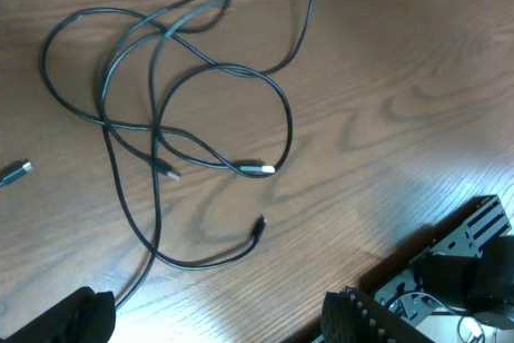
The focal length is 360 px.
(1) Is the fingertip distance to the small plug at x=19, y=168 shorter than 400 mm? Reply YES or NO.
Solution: YES.
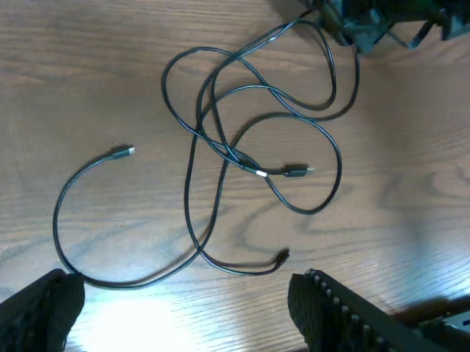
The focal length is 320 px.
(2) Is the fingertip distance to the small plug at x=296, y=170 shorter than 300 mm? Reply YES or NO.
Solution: NO.
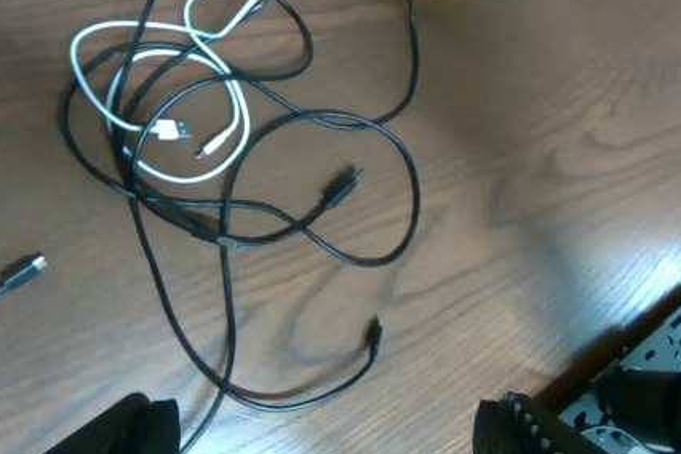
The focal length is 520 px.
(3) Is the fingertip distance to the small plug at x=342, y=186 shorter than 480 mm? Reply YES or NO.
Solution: YES.
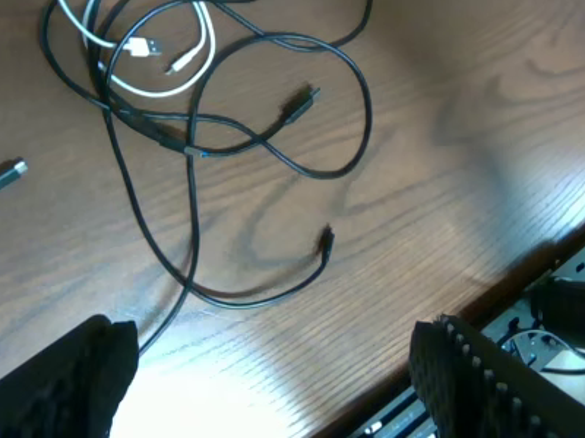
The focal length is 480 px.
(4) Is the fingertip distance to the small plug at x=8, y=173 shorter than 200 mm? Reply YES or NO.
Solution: NO.
